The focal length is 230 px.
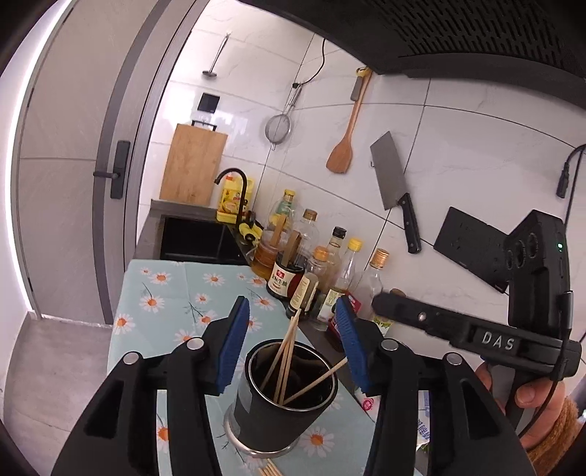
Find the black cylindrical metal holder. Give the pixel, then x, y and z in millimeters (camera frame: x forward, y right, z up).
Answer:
(273, 414), at (175, -21, -165)

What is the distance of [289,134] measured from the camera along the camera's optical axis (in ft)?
3.051

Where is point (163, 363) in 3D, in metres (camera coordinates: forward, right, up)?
(0.069, -0.052, -0.047)

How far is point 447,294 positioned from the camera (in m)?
0.351

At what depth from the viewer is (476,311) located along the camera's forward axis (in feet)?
0.962

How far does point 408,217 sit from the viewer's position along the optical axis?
0.419m

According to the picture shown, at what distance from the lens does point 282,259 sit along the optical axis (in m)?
0.603

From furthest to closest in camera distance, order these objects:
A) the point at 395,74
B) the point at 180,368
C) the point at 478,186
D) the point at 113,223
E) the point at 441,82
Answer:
the point at 113,223, the point at 395,74, the point at 441,82, the point at 478,186, the point at 180,368

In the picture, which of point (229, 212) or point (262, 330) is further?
point (229, 212)

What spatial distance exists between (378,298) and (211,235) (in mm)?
1020

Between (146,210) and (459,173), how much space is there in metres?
1.210

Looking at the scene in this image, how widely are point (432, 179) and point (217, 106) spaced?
0.944 meters

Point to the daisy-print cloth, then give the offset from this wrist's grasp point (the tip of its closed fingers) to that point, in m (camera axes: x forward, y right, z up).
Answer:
[172,293], offset (0.362, -0.300, -0.084)

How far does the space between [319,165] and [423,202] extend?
404 millimetres

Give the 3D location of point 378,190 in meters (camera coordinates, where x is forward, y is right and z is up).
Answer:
(0.515, 0.205, 0.134)

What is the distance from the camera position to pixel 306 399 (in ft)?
0.800

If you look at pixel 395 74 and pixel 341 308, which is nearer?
pixel 341 308

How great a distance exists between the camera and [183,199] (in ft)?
3.207

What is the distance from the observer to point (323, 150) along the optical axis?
710 mm
